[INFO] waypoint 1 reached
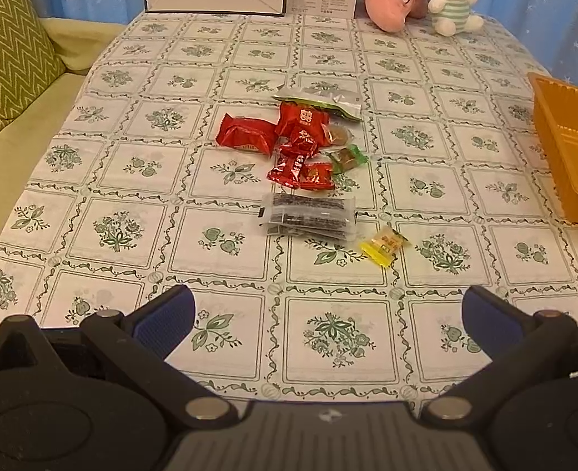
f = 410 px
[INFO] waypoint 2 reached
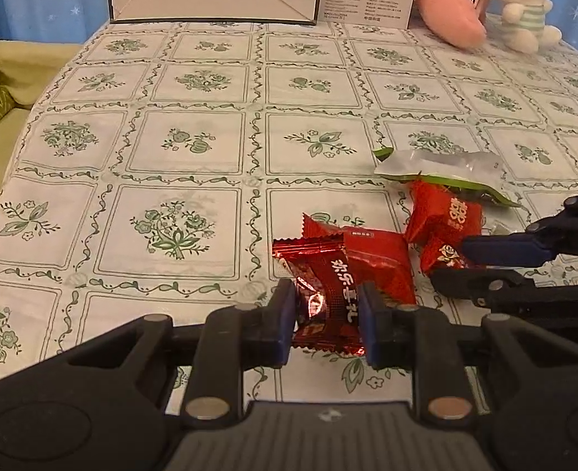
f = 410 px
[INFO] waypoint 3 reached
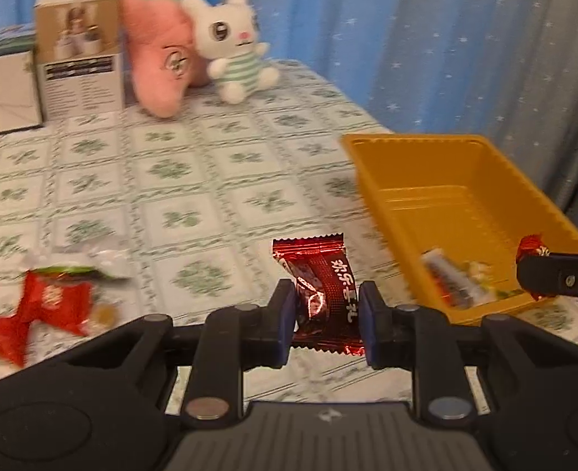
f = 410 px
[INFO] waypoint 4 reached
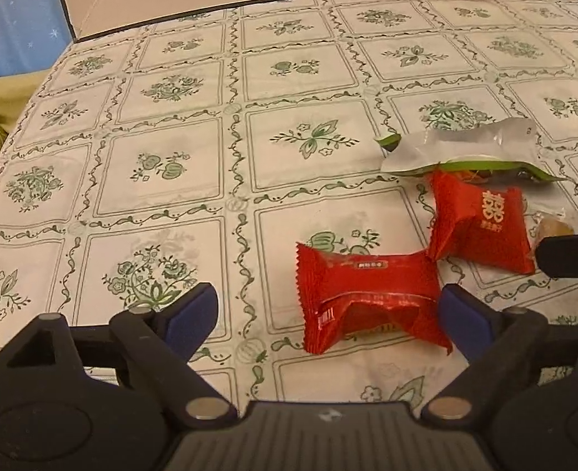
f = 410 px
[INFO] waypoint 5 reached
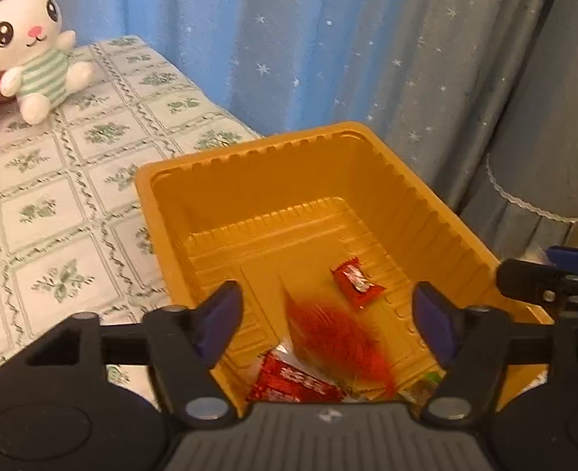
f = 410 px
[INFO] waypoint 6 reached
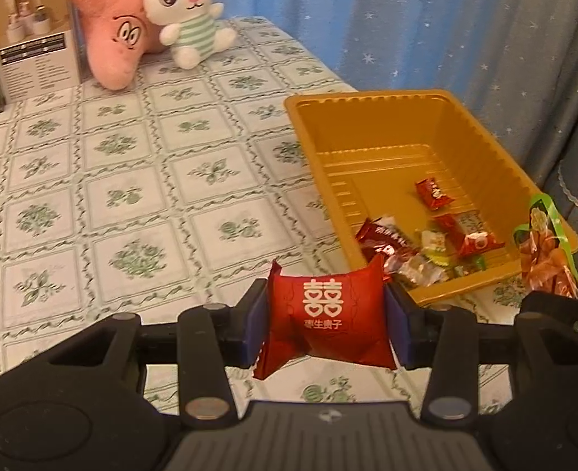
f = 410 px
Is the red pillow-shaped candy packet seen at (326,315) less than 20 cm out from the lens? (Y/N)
Y

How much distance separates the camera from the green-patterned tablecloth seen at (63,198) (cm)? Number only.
39.9

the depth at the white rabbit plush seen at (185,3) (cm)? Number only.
52.3

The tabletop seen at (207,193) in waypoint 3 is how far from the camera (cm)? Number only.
46.3

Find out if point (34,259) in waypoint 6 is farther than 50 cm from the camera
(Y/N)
N

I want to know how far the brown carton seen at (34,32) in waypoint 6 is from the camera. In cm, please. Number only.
46.5

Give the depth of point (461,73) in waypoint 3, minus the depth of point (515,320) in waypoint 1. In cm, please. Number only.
88.0

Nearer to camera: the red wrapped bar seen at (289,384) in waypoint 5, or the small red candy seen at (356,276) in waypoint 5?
red wrapped bar

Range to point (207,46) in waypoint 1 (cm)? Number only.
59.2

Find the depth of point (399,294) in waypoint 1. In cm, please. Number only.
33.9

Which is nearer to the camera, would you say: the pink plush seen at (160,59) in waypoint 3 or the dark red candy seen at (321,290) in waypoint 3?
dark red candy

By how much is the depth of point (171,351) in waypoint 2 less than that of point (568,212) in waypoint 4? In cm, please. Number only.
10.5

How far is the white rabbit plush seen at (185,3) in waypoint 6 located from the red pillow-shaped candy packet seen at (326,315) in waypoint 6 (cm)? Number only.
55.1

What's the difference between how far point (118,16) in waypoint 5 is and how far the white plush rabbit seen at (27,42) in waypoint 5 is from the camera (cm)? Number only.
23.4

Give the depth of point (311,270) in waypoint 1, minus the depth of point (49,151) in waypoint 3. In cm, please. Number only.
-13.7

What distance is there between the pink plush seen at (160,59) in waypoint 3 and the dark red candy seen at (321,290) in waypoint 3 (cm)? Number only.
54.4

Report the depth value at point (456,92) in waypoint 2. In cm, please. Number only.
38.4

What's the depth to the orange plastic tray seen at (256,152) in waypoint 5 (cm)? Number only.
33.6

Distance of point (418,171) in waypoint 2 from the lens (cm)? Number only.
26.5

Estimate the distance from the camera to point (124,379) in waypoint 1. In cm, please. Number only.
7.5

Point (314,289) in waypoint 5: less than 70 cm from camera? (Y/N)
Y

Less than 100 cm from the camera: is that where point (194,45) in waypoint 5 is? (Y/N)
Y

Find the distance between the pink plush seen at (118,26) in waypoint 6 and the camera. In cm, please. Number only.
52.6

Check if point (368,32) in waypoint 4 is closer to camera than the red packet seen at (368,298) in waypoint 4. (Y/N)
N

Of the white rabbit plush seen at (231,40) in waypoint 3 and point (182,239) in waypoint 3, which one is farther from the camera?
white rabbit plush seen at (231,40) in waypoint 3

